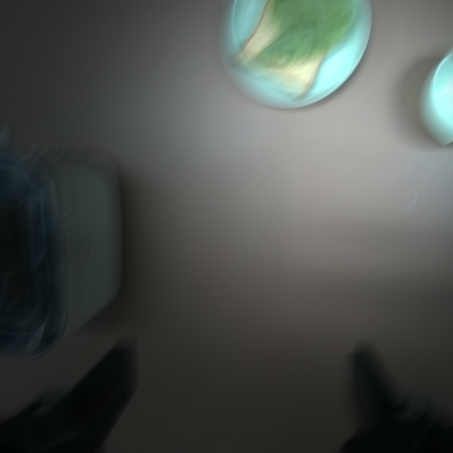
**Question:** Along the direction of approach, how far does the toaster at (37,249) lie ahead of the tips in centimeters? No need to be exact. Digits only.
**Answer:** 27

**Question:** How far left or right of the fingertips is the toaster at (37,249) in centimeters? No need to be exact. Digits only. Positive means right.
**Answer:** -26

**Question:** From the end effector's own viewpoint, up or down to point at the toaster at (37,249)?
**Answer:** up

